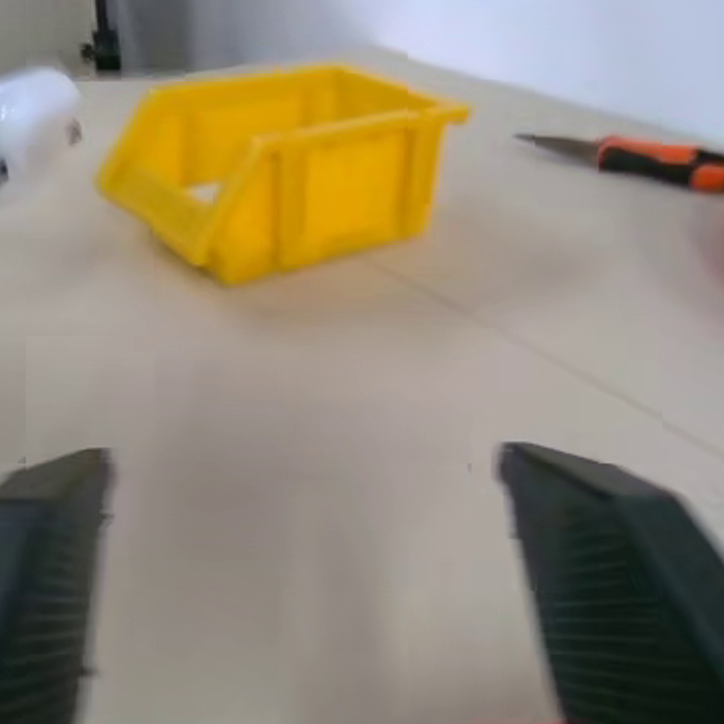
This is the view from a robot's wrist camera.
<question>The bin located at [261, 174]: how wide? [mm] Roughly is fine.</question>
<answer>approximately 199 mm</answer>
